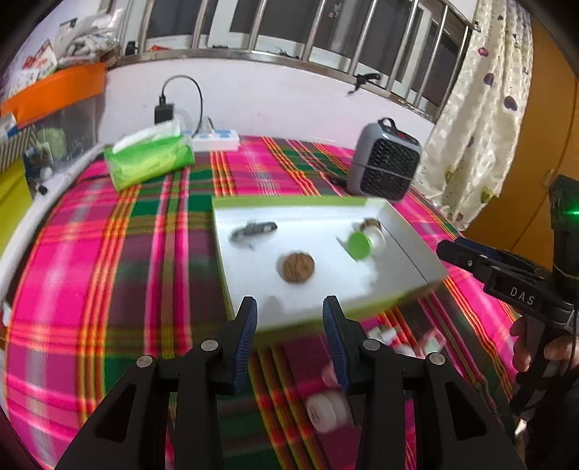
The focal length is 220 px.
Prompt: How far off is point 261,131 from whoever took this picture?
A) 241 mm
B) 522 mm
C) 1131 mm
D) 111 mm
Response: B

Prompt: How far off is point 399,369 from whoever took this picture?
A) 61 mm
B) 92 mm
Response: A

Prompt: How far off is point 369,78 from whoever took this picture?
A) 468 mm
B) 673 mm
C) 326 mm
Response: A

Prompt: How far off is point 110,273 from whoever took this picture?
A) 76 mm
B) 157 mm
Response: B

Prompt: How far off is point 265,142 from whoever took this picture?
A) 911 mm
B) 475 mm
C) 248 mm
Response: B

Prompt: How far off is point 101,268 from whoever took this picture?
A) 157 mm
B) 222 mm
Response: A

